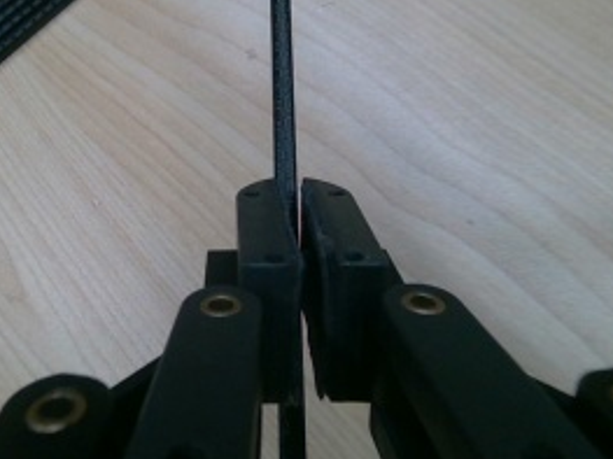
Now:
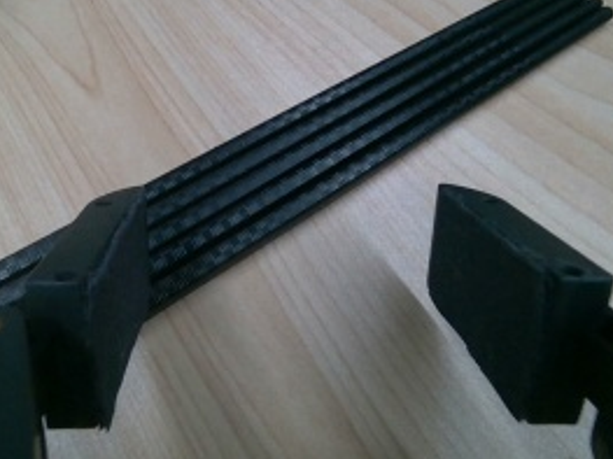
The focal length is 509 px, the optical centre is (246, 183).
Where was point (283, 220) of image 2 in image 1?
out of view
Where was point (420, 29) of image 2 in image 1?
out of view
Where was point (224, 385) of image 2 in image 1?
out of view
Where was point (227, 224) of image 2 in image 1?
out of view
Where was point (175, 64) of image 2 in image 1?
out of view
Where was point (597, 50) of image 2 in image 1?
out of view
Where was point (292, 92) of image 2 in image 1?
out of view
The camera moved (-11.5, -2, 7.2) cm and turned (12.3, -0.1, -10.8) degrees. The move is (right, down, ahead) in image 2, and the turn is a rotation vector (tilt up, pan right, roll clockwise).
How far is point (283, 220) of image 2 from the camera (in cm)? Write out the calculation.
Match in image 1: out of view, so can't triangulate
Depth by eye ≈ 11.9 cm
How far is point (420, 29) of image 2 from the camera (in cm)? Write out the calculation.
Match in image 1: out of view, so can't triangulate
Depth by eye ≈ 15.0 cm
